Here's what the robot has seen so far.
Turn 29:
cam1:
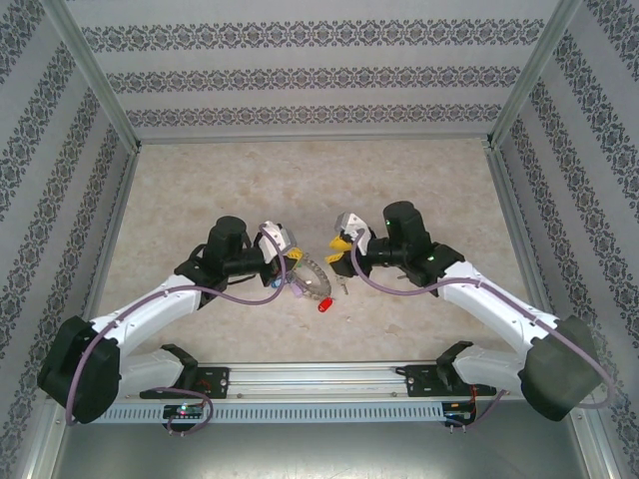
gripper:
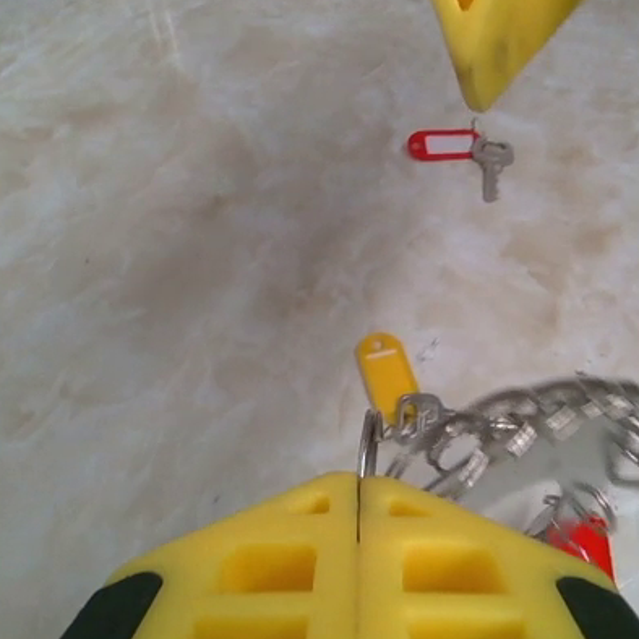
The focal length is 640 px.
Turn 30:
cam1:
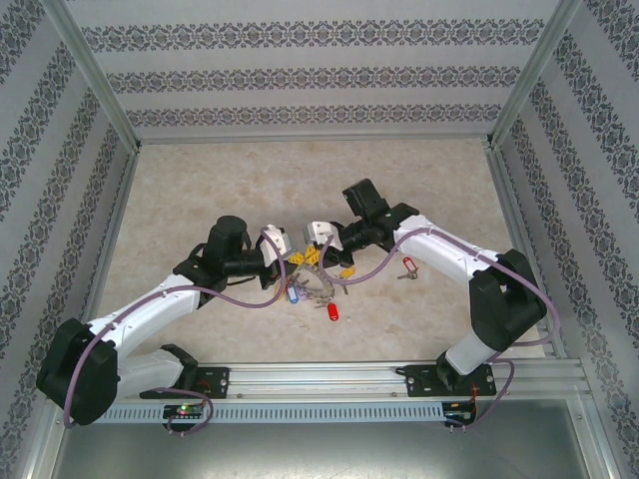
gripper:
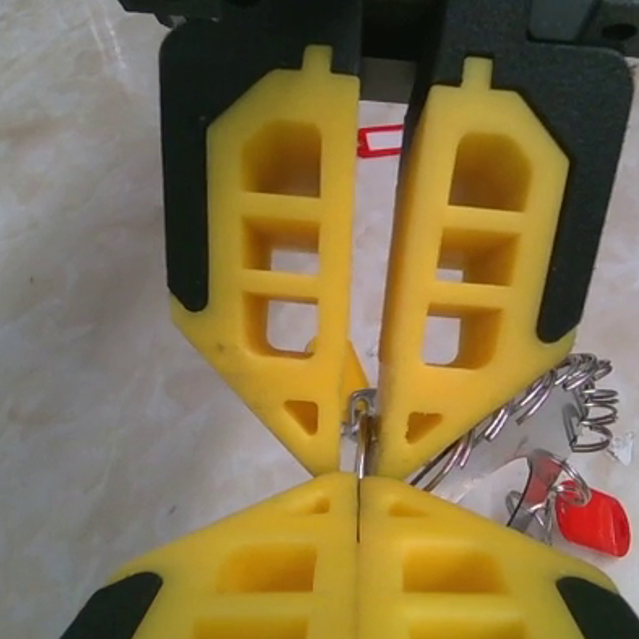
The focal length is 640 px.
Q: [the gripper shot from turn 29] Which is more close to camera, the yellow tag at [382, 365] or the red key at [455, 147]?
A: The closer one is the yellow tag.
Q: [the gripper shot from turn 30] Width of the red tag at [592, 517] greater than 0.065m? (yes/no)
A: no
